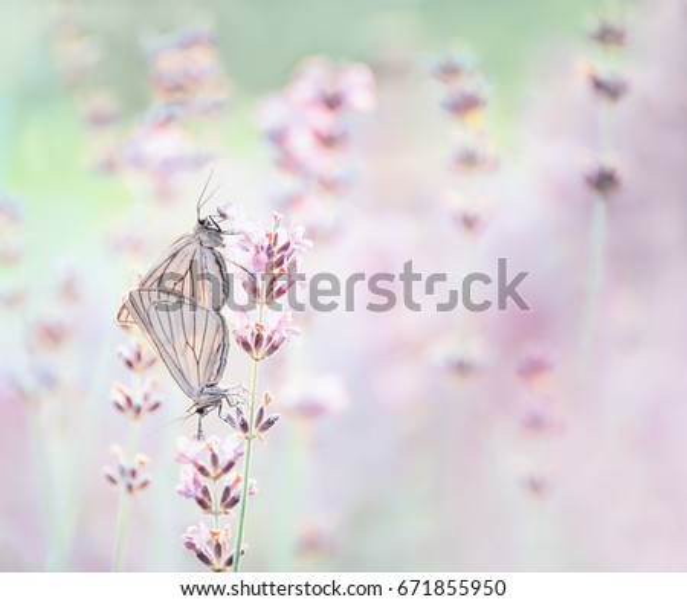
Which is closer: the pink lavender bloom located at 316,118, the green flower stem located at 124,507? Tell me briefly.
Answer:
It looks like the green flower stem is nearer.
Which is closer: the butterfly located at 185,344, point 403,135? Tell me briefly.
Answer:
It looks like the butterfly located at 185,344 is nearer.
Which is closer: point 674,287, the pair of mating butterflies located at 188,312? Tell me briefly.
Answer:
It looks like the pair of mating butterflies located at 188,312 is nearer.
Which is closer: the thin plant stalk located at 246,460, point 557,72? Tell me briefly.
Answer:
It looks like the thin plant stalk located at 246,460 is nearer.
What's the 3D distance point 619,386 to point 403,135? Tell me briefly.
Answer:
14.0 centimetres or so.
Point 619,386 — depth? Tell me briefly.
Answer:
Somewhere near 41.7 centimetres.
